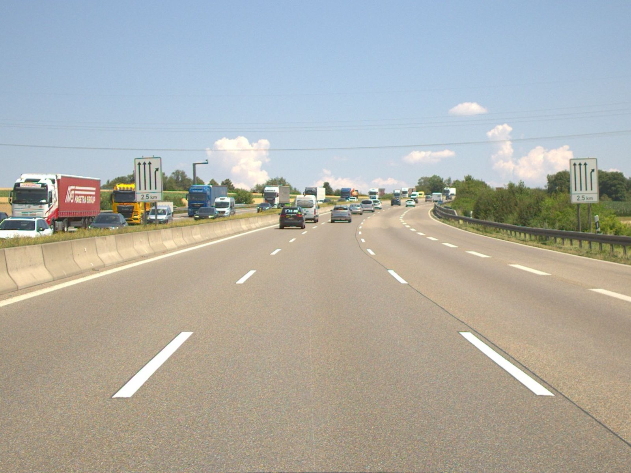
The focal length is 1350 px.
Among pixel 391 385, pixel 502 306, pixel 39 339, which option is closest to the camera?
pixel 391 385

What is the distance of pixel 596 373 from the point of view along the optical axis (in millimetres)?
13141

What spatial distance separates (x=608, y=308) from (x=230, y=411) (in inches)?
508

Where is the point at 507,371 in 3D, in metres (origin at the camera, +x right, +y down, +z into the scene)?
(1.89, 1.32, 13.30)

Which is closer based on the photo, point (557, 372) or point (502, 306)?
point (557, 372)

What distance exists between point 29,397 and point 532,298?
14.9 meters

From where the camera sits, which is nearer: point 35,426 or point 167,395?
point 35,426

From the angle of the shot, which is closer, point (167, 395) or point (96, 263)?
point (167, 395)

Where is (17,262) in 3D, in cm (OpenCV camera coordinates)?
(-576, 50, 2610)

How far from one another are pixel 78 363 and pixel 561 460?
21.5ft

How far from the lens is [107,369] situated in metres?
13.2

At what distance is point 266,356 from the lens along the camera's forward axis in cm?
1458

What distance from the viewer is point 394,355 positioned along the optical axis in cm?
1471

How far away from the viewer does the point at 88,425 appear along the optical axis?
32.1ft

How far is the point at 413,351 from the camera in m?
15.3

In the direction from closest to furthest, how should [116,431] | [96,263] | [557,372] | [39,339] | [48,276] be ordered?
[116,431] < [557,372] < [39,339] < [48,276] < [96,263]

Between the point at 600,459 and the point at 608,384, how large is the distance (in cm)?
386

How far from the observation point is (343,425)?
32.7 ft

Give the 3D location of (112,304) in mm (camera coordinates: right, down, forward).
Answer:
(-3356, 1116, 22354)

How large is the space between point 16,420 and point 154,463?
84.2 inches

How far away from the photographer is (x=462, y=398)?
11.3m

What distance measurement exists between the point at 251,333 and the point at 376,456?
8.85m

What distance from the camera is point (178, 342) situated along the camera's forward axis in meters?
16.0
